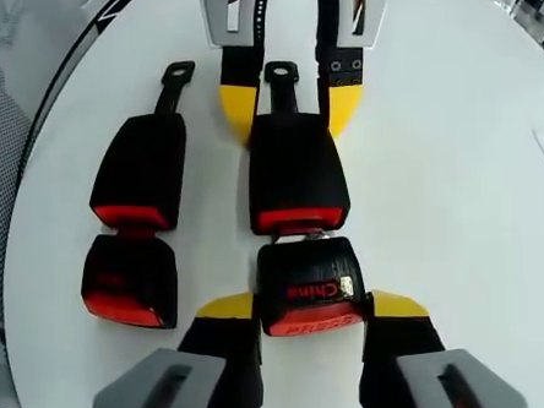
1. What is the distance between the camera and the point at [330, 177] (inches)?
5.3 inches.
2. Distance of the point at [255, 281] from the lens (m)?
0.139 metres.
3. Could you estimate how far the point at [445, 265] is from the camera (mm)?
144 millimetres.
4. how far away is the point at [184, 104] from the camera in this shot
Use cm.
19.0 centimetres.
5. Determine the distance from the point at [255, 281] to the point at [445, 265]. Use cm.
12.5 centimetres.
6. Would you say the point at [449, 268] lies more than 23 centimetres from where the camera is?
Nope.
